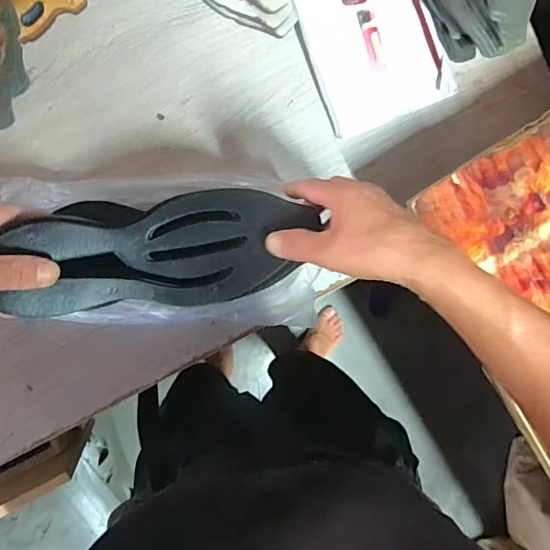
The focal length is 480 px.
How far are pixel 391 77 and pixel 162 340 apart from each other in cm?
46.8

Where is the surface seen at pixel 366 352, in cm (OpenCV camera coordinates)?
(27.7, 22.9, 150.4)

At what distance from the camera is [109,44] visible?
0.571 metres

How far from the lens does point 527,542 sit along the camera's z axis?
1.486m

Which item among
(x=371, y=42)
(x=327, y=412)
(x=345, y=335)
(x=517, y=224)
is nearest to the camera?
(x=517, y=224)

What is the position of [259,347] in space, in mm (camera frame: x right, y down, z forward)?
(-46, 202, 1400)

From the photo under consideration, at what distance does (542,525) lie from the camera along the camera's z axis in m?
1.439

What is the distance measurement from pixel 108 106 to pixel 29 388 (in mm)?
368

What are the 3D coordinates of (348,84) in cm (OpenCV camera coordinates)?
(9.8, -26.0, 62.2)

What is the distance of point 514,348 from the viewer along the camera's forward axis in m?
0.345

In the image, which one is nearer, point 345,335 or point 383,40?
point 383,40

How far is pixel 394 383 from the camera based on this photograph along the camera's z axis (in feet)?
5.062

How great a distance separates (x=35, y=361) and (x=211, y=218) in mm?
327

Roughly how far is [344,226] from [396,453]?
1.200 feet

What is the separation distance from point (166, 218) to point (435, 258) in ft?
0.765

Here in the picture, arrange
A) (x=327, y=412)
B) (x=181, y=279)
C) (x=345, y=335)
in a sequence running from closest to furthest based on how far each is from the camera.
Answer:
(x=181, y=279), (x=327, y=412), (x=345, y=335)

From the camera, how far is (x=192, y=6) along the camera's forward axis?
1.905 feet

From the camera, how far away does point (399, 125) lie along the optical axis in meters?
0.641

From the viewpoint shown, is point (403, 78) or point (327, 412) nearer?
point (403, 78)

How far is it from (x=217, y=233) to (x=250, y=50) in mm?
304

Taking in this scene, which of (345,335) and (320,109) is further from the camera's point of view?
(345,335)

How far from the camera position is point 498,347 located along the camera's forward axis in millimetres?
351

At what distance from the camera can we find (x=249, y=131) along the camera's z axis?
0.614 meters
